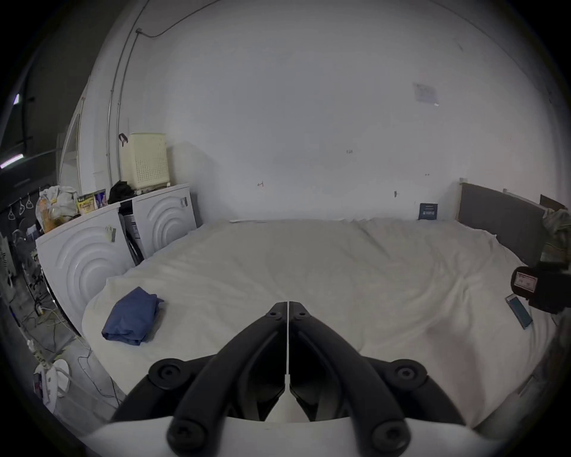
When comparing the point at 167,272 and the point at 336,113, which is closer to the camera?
the point at 167,272

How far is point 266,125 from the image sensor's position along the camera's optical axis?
105.9 centimetres

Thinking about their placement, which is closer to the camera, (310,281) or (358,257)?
(310,281)

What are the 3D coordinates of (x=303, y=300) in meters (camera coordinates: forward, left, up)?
(0.432, -0.049, -0.195)

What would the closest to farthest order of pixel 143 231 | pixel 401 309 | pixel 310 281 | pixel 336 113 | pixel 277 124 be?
pixel 401 309 < pixel 310 281 < pixel 143 231 < pixel 336 113 < pixel 277 124

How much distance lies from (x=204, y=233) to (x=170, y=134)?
113.0 centimetres

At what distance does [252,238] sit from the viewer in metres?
0.873

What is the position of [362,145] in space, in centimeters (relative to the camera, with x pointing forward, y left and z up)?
(97.1, -51.1, 55.4)

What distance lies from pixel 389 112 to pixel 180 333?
1531mm

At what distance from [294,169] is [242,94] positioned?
0.731 metres

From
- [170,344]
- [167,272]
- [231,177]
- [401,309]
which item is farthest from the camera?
[231,177]

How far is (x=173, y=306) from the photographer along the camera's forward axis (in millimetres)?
413

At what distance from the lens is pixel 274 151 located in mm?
1116

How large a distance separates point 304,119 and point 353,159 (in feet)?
1.400

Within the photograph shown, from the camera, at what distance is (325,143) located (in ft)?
3.362

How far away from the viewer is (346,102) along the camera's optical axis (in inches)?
34.91

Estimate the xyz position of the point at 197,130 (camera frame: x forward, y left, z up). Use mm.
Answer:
(1166, 751, 845)

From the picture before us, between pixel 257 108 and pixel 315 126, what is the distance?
0.445 meters

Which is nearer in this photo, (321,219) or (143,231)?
(143,231)

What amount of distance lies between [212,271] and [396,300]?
624 mm

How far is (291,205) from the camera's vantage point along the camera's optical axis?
1.216 m

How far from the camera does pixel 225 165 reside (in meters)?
1.227

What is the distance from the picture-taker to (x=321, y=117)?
3.169 feet
